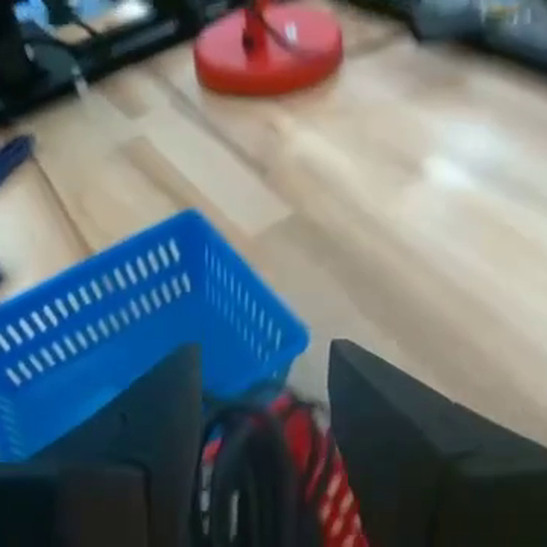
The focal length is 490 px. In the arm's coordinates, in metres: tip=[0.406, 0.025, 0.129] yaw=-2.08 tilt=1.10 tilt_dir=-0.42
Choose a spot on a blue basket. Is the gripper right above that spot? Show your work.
Blue basket: at (49, 354)
Spot straight below the gripper: (295, 484)
Gap right in the picture: about -0.134 m
Gap up in the picture: about 0.097 m
Picture right, in the arm's axes = (cos(yaw), sin(yaw)) = (cos(-2.08), sin(-2.08)) = (-0.487, -0.873)
Picture up, in the arm's axes = (-sin(yaw), cos(yaw)) = (0.873, -0.487)
Move = gap right * picture right + gap up * picture up = -0.134 * (-0.487, -0.873) + 0.097 * (0.873, -0.487) = (0.150, 0.070) m
Goal = tip + move = (0.406, 0.025) + (0.150, 0.070) = (0.556, 0.095) m
Length of the move = sqrt(0.150^2 + 0.070^2) = 0.166 m
Lined up (within 0.02 m)? 0.166 >= 0.02, so no
